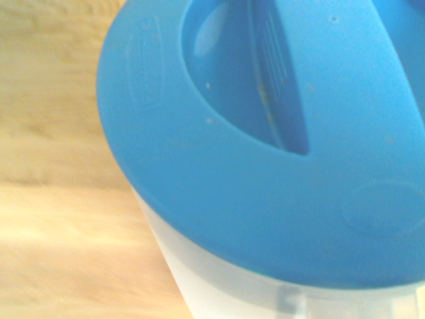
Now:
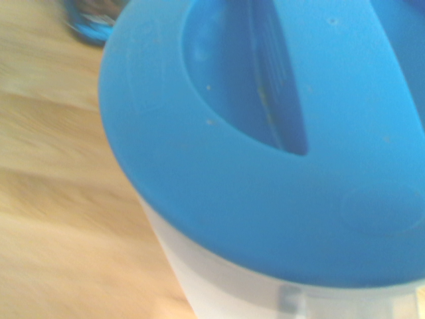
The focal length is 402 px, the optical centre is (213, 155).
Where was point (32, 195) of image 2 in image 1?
out of view
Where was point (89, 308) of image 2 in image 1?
out of view
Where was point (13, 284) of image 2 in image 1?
out of view
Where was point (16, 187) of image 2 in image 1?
out of view
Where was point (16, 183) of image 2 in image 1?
out of view
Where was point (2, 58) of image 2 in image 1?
out of view
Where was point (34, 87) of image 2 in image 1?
out of view
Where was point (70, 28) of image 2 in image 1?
out of view
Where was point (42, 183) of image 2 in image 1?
out of view
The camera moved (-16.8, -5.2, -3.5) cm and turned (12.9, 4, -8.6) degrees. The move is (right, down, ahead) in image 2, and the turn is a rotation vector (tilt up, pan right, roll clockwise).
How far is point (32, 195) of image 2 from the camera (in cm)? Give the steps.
In image 1: out of view, so can't triangulate
Depth by eye ≈ 42.1 cm
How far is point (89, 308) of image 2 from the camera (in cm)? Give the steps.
In image 1: out of view, so can't triangulate
Depth by eye ≈ 37.4 cm
